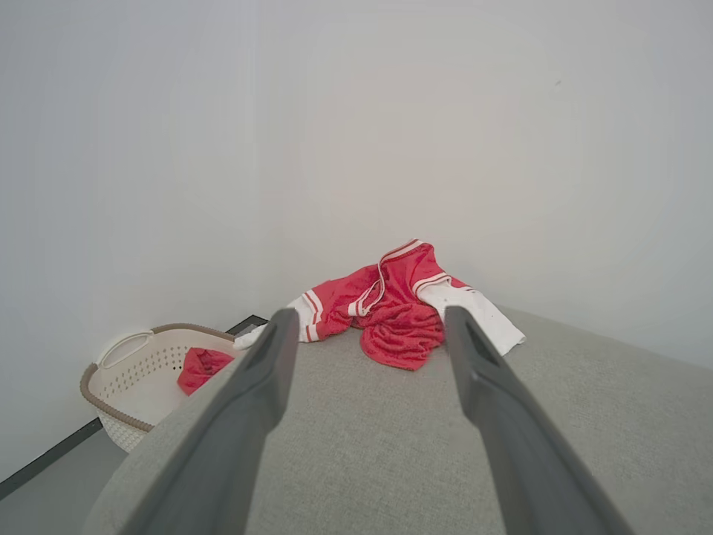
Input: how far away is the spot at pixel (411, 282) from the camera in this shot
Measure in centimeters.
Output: Roughly 45.8 centimeters from the viewpoint.
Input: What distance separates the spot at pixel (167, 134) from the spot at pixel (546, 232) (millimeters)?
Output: About 726 millimeters, straight-line.
